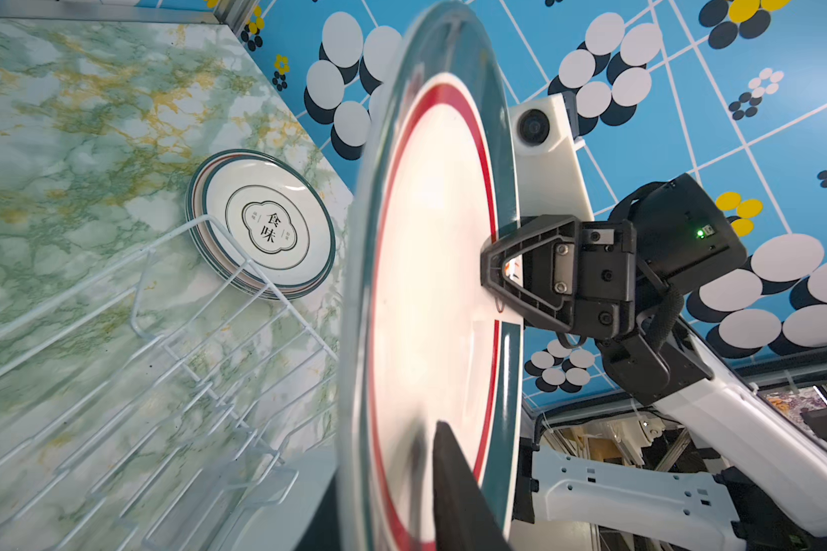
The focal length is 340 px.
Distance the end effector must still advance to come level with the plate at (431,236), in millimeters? ~34 mm
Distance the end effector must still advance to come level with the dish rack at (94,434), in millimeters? ~115 mm
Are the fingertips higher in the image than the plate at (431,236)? no
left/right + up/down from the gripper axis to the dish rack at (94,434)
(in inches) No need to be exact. 9 in left / 6 in down
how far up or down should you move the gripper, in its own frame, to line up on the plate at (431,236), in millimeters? 43 mm up
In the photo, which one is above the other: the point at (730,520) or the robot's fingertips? the robot's fingertips
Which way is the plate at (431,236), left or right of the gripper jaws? right
